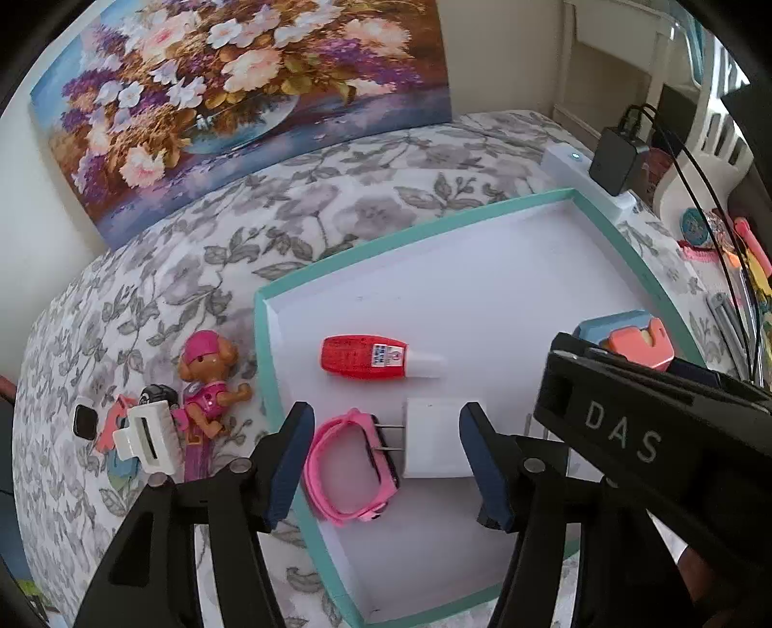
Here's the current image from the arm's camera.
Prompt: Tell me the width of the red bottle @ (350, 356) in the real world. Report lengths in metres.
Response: 0.025 m.

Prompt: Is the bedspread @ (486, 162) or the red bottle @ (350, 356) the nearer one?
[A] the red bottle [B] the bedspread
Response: [A] the red bottle

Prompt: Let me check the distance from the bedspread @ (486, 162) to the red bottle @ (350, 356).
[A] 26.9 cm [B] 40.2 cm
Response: [A] 26.9 cm

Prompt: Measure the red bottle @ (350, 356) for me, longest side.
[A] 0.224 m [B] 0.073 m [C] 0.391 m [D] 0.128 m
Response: [B] 0.073 m

